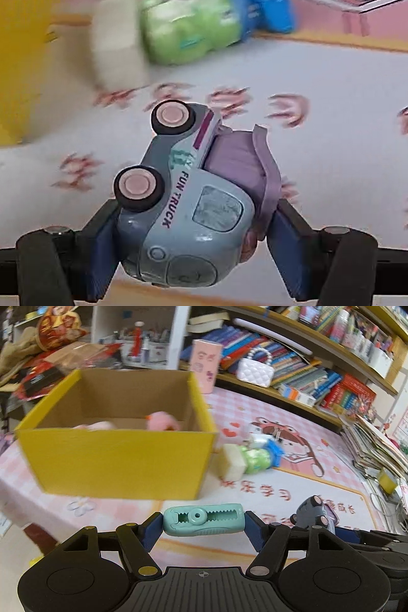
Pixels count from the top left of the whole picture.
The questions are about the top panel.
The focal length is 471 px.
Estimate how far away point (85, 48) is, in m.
0.344
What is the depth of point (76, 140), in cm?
28.5
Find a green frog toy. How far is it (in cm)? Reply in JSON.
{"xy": [193, 27], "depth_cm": 29.9}
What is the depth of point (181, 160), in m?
0.126
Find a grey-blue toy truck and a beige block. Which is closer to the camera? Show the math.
Grey-blue toy truck: at (185, 209), depth: about 11.8 cm
Beige block: at (118, 44), depth: about 28.3 cm
Compare the depths: 11.8 < 28.3
Closer to the camera: grey-blue toy truck
